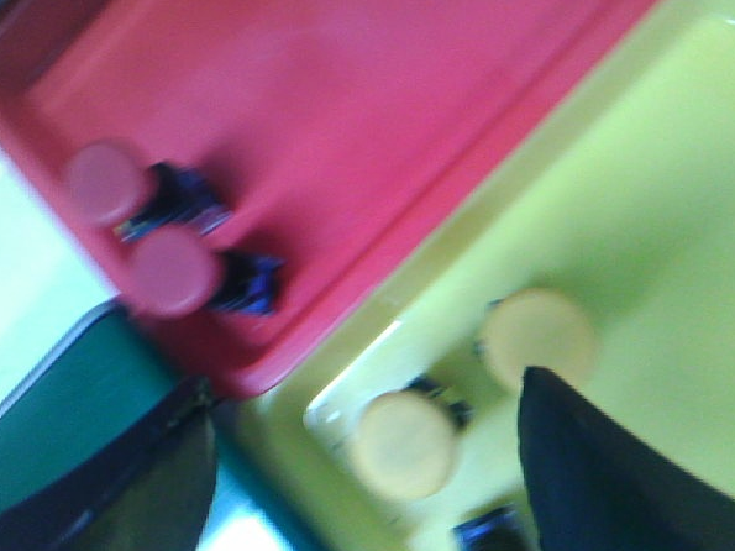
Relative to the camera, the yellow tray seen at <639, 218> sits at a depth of 28.2 centimeters.
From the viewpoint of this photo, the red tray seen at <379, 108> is 31.1 centimeters away.
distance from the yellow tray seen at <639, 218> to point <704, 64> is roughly 7.6 centimeters
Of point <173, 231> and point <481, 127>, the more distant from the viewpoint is point <481, 127>.
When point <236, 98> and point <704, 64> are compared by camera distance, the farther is point <236, 98>.
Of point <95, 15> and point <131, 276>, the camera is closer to point <131, 276>.
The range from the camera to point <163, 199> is 28.2 centimeters.
